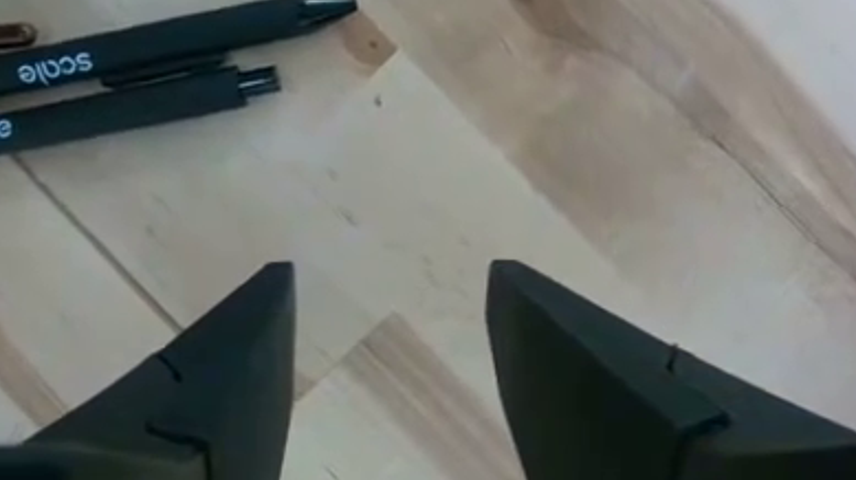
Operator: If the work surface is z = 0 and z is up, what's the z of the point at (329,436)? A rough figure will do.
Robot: Its height is 0 millimeters.
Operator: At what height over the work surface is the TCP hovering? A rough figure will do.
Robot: The tips are 63 millimeters up.
